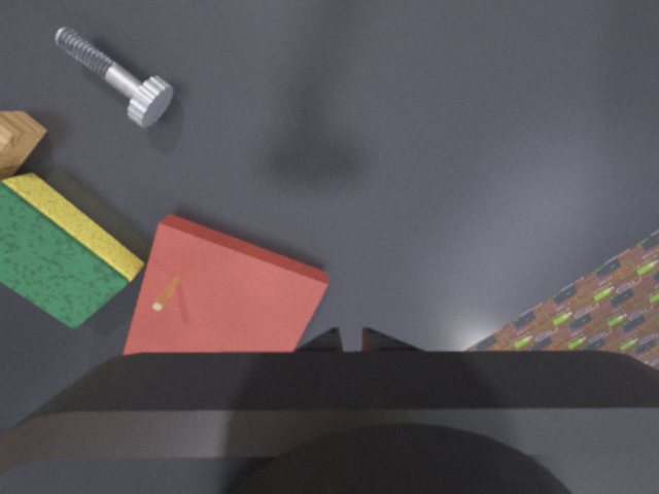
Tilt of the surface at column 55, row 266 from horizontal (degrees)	0°
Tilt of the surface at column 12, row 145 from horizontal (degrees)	90°
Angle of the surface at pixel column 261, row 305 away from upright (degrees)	90°
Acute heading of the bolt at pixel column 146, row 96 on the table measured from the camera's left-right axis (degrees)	41°
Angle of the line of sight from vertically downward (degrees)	25°
